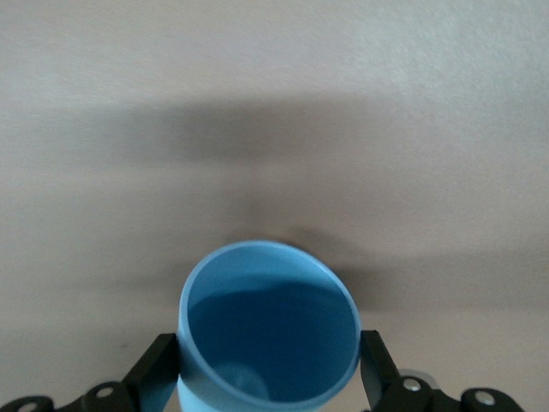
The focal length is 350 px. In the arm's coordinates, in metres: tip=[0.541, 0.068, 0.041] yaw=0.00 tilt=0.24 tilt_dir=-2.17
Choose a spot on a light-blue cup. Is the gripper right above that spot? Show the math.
Light-blue cup: pixel (269, 329)
Spot straight below the gripper: (269, 341)
Error right in the picture ≈ -0.007 m
Error up in the picture ≈ -0.016 m (as if seen from straight overhead; perspective puts the point's pixel above the landing spot)
Picture right, in the arm's axes = (cos(yaw), sin(yaw)) = (cos(0.00), sin(0.00)) = (1.000, 0.000)
Picture up, in the arm's axes = (-sin(yaw), cos(yaw)) = (0.000, 1.000)
Move = error right * picture right + error up * picture up = -0.007 * (1.000, 0.000) + (-0.016) * (0.000, 1.000) = (-0.007, -0.016) m
Goal = tip + move = (0.541, 0.068) + (-0.007, -0.016) = (0.534, 0.052) m
Length of the move = sqrt((-0.007)^2 + (-0.016)^2) = 0.017 m
Lined up (within 0.02 m)? 0.017 < 0.02, so yes
